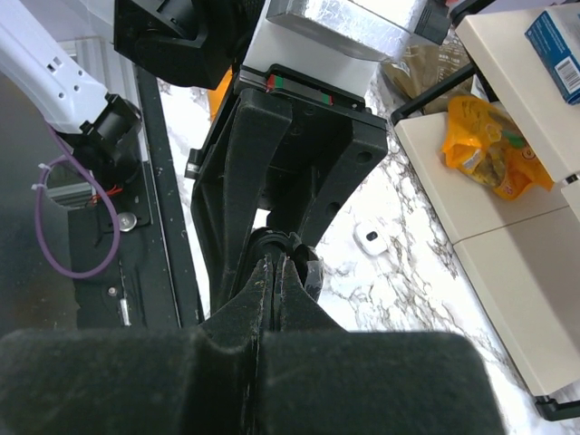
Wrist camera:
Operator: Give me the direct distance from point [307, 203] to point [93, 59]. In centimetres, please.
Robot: 63.2 centimetres
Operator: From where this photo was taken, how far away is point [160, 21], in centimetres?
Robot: 21.3 centimetres
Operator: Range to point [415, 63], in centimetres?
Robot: 67.5 centimetres
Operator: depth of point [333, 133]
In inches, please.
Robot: 6.7 inches
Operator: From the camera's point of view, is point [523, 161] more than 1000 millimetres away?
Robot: no
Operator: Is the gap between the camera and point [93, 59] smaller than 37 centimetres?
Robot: no
